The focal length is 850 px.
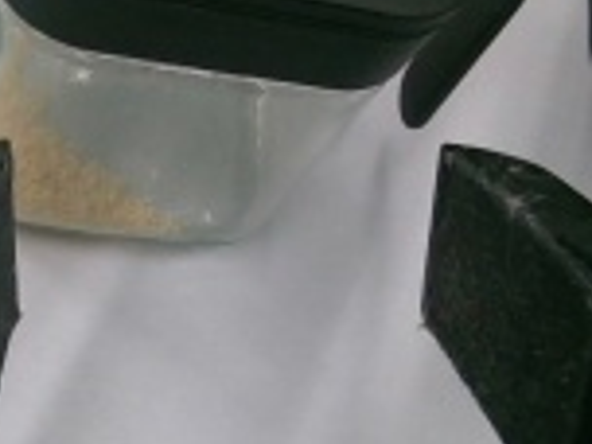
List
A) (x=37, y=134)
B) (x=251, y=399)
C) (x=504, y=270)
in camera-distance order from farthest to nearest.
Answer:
(x=251, y=399) > (x=37, y=134) > (x=504, y=270)

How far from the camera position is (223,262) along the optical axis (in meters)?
0.196

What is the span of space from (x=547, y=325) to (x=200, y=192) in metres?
0.096

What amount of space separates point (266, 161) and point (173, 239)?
0.037 meters

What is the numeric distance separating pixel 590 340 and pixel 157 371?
4.49 inches

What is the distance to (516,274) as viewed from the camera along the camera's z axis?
0.092 metres

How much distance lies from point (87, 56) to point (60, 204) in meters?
0.050

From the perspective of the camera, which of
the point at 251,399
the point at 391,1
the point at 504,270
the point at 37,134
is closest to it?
the point at 504,270

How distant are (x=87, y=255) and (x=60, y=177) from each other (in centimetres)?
2.8

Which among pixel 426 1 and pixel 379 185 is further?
pixel 379 185

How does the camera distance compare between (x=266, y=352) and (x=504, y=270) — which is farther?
(x=266, y=352)

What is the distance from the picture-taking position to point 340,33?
0.416ft

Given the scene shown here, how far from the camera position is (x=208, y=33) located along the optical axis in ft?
0.404

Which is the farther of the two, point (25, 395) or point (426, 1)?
point (25, 395)

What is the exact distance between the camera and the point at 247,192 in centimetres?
17.4

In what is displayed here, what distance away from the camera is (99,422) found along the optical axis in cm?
16.8

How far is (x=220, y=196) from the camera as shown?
0.173 m

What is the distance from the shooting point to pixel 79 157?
0.504 ft

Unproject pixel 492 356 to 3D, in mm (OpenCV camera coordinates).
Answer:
(21, 14, 97)

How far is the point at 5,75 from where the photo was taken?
13.5 centimetres

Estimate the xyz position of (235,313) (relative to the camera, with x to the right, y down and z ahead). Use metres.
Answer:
(-0.014, 0.020, 0.192)

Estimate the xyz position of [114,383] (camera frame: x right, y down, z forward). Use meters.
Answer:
(-0.038, 0.034, 0.173)

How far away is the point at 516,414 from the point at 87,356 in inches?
4.08
